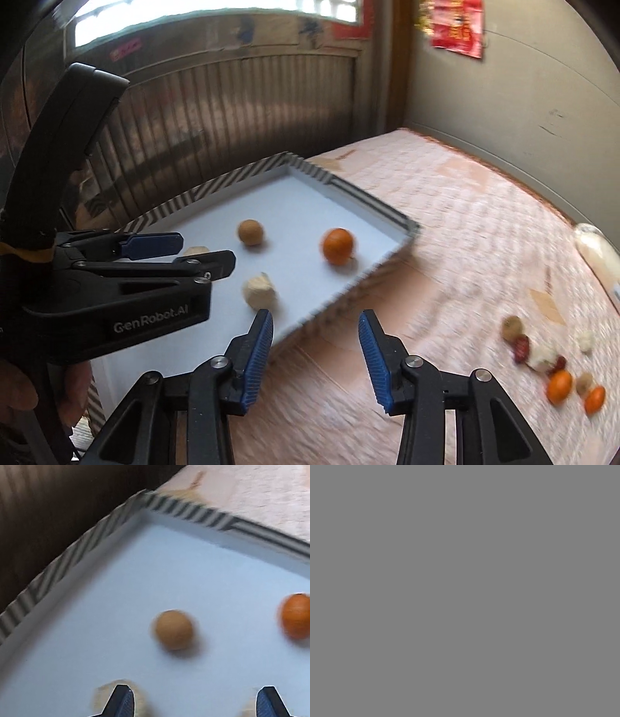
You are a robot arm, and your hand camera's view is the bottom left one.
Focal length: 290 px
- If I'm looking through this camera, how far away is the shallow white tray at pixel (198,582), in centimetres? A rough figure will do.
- ~23 cm
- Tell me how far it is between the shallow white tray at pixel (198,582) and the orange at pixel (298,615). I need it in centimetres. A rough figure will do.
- ~9 cm
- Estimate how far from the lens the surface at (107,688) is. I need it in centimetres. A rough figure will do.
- ~15 cm
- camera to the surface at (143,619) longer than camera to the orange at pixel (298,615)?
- yes
